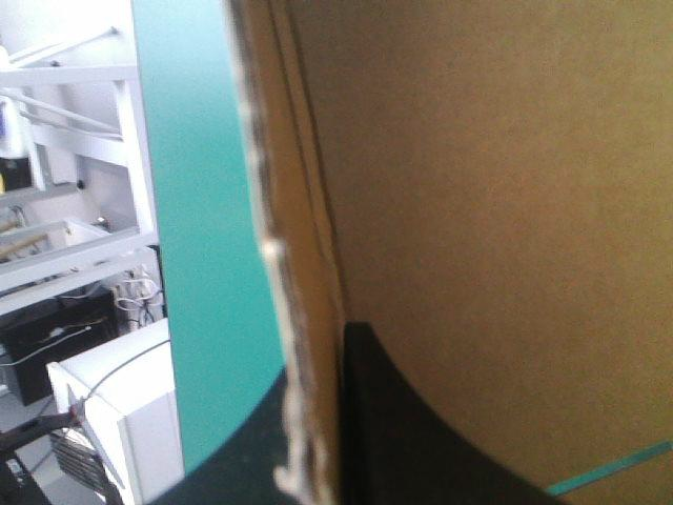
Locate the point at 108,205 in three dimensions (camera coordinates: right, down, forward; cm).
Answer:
(-94.2, -8.8, 220.6)

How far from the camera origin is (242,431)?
76mm

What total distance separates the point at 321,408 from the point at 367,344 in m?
0.022

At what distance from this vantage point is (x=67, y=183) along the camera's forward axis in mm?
2375

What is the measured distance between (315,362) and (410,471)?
0.035m

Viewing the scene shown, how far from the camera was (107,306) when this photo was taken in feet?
7.712

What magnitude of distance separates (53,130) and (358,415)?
8.102 feet

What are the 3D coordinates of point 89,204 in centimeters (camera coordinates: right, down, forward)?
(-107.3, -9.8, 232.1)

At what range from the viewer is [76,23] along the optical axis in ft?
6.279

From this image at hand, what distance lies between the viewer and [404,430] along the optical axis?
0.075m

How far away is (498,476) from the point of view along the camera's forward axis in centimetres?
6.3

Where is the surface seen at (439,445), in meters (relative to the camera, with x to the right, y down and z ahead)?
(0.014, 0.029, 0.070)

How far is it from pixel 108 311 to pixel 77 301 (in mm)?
146

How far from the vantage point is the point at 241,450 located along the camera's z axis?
0.071 m

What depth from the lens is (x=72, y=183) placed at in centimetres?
236.3

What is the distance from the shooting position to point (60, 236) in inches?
95.22

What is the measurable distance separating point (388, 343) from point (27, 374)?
2.482m
